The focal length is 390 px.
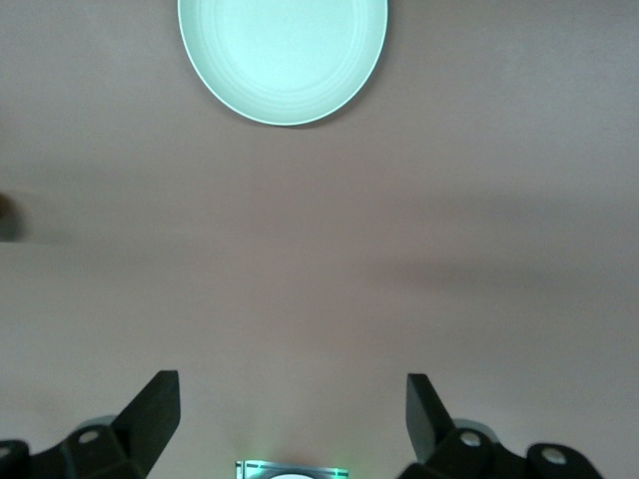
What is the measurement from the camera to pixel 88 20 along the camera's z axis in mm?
447

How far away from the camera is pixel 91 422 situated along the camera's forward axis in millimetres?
643

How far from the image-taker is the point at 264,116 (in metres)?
0.461

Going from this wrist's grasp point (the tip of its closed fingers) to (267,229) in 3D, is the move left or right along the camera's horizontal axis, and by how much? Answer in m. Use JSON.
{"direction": "left", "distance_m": 0.063}

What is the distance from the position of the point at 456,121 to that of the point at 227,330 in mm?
426

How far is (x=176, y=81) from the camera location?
46.4cm

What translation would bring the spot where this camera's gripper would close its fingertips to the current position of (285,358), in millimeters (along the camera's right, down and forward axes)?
(-45, 119, 421)

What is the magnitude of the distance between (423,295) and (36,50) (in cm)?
57.9

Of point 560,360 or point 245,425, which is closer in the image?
point 560,360

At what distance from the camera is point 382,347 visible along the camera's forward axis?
57.2 centimetres

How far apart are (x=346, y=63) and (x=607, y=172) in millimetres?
349

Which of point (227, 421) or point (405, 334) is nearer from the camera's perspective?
point (405, 334)

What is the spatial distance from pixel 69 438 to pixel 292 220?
41.8cm

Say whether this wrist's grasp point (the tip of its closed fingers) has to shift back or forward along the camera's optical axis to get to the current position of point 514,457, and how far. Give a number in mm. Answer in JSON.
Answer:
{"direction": "back", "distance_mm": 59}

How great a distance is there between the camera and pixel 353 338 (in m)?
0.569

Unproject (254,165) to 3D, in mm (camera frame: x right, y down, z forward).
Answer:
(-87, -97, 493)

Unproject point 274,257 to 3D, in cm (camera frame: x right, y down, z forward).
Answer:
(-6.6, 2.3, 53.3)

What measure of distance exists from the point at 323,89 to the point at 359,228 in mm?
179

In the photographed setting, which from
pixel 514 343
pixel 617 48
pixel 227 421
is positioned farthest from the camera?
pixel 227 421

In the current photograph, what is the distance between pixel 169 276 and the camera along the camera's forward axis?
54.9 cm

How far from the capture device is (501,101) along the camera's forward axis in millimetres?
455

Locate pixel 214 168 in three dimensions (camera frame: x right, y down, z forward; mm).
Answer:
(-139, -94, 496)

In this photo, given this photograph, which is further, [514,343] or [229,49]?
[514,343]

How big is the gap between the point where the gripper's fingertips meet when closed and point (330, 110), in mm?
363

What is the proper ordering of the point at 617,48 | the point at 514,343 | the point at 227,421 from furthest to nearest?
the point at 227,421
the point at 514,343
the point at 617,48

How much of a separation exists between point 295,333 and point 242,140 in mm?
284

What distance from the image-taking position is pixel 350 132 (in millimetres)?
475
